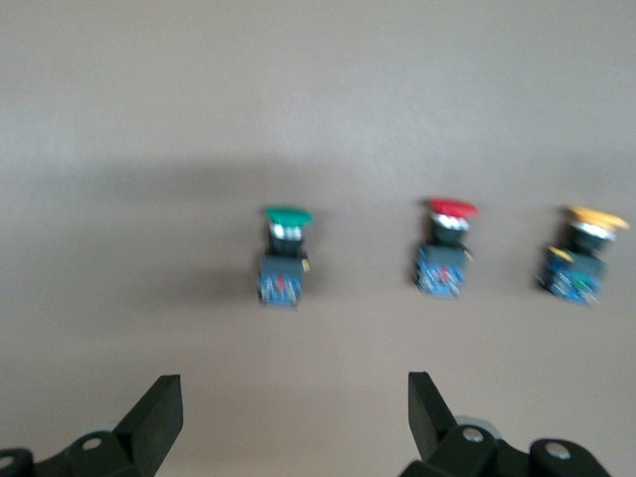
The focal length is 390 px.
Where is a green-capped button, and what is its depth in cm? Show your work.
Pixel: (285, 216)
Endpoints: (267, 217), (311, 217)
Size in pixels = 311 - 267 = 44 px
Real size ~ 3.5 cm
Depth = focal length * real size / size in pixels = 390 * 3.5 / 44 = 31.0 cm
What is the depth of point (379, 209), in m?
0.329
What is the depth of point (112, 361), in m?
0.352
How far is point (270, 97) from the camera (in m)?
0.306
